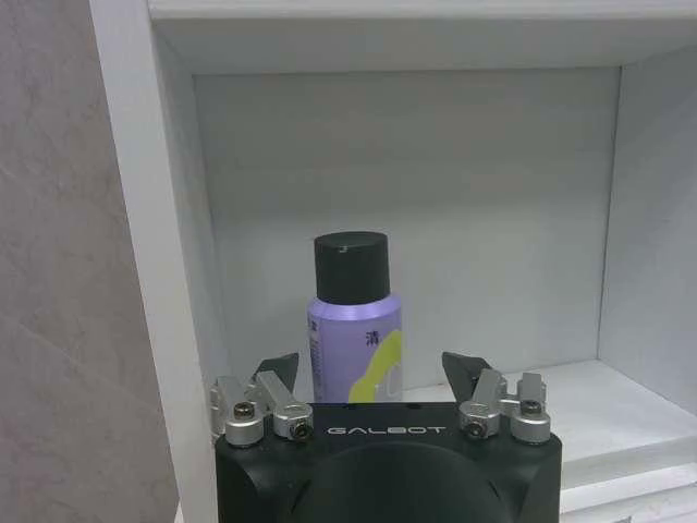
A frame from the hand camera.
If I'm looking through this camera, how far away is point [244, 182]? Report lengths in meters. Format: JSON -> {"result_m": 0.247}
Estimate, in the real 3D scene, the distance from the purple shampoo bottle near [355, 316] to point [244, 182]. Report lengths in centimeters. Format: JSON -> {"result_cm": 11.2}
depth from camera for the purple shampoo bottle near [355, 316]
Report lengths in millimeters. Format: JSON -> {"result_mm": 187}
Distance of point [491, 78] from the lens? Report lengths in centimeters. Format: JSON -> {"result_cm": 26.2}
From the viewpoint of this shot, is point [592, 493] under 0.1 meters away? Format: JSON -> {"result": false}
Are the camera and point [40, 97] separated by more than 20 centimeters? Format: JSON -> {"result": true}
